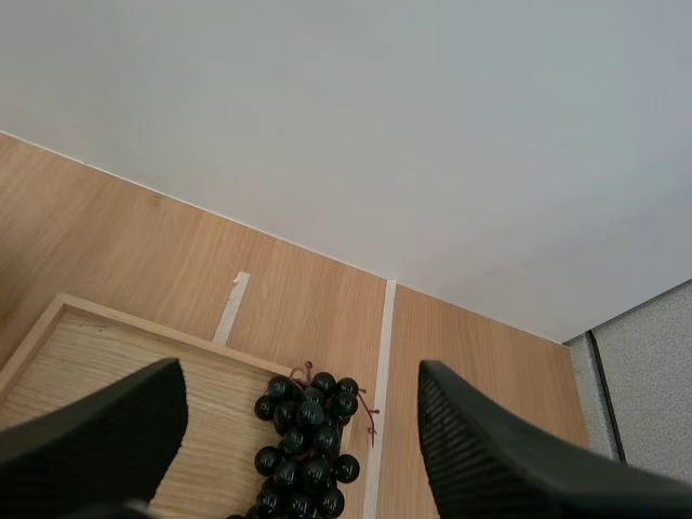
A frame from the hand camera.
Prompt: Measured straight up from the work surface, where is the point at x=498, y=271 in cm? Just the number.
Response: 8.1

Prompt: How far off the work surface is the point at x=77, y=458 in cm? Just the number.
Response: 28.3

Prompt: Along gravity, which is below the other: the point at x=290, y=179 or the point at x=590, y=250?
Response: point at x=290, y=179

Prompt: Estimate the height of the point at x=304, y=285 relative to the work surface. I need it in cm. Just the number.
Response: 0.0

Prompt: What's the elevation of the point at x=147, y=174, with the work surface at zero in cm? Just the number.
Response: 1.9

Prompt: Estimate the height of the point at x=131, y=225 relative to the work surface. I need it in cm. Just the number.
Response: 0.0

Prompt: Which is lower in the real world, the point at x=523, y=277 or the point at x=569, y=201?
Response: point at x=523, y=277

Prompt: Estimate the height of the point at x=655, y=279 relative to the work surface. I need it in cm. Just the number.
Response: 15.6

